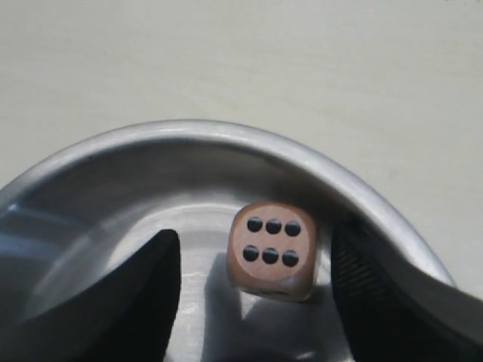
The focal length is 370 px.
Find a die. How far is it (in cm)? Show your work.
Pixel: (272, 244)
Edge pixels: (228, 245), (315, 256)
Span in pixels = √((315 - 228)² + (256 - 245)²) = 88 px
Physical span ≈ 2.9 cm
Distance from the camera = focal length · physical span / span in pixels = 370 · 2.9 / 88 = 12.2 cm
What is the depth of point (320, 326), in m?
0.135
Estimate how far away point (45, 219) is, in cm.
13.8
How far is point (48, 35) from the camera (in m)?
0.221
